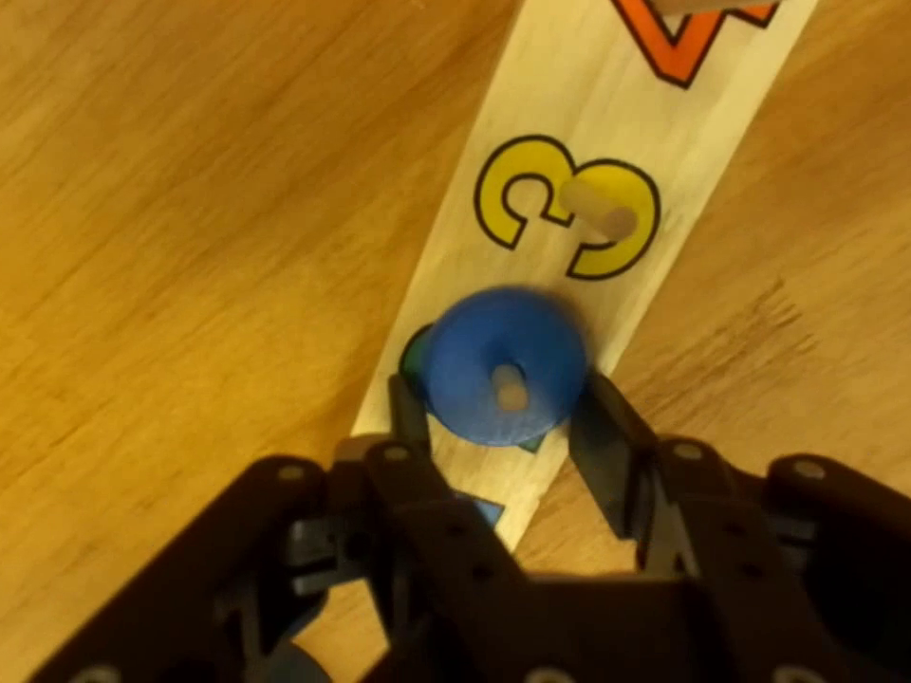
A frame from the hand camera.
**How long would a straight line from the blue disk located at (505, 343) to the pale wooden strip located at (581, 114) be? I need it in inches. Digits only.**
2.1

**How far away does the blue disk sit from the point where this was shot? I need it in inches. Digits only.**
6.4

**teleop here, will the blue disk fit between the pads at 2 inches open?**
Yes

**Depth reading at the pale wooden strip? I need it in inches. Digits only.**
6.1

